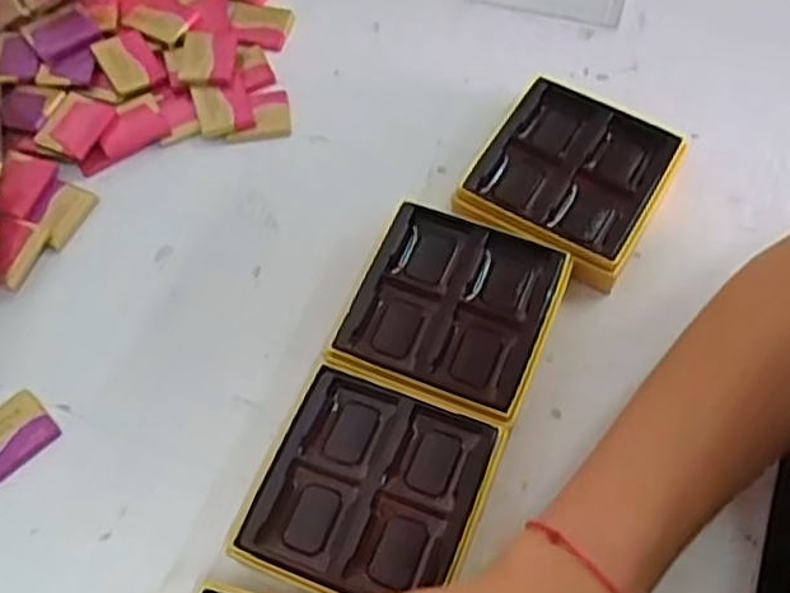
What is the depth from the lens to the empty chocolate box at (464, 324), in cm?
41.1
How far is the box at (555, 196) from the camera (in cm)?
44.3
